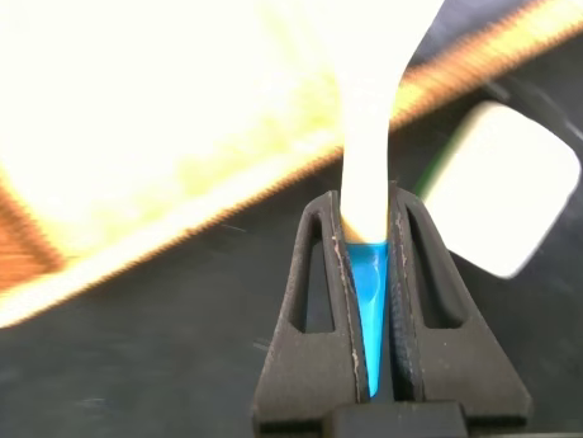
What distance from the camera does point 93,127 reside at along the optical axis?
0.264 meters

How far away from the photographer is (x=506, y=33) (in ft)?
0.585

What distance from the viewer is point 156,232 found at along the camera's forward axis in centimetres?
20.7

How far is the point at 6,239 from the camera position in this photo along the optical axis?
0.862ft

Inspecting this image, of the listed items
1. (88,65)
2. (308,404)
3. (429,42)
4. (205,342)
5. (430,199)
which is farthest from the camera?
(205,342)

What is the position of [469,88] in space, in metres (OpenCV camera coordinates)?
(0.108, -0.079, 0.238)

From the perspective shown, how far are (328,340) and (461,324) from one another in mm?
25

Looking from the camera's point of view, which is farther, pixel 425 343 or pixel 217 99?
pixel 217 99

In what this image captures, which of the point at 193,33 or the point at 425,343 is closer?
the point at 425,343

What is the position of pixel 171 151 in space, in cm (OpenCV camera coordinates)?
(-7.3, -4.2, 26.0)

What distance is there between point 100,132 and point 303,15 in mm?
143

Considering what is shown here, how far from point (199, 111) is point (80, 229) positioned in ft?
0.362

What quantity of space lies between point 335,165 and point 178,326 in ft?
0.498

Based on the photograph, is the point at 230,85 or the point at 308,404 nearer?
the point at 308,404

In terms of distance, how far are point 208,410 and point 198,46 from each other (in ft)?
0.788

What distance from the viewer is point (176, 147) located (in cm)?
25.9

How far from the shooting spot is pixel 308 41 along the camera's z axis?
23.9 cm

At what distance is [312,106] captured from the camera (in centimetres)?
24.4

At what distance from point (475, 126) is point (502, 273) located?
0.292 ft

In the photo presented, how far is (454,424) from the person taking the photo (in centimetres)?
5.5

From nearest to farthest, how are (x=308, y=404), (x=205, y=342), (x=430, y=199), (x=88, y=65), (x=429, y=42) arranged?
(x=308, y=404)
(x=429, y=42)
(x=430, y=199)
(x=88, y=65)
(x=205, y=342)

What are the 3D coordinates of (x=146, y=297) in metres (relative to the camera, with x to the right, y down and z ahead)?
(-0.097, 0.053, 0.285)

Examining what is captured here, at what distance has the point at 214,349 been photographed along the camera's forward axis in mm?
284
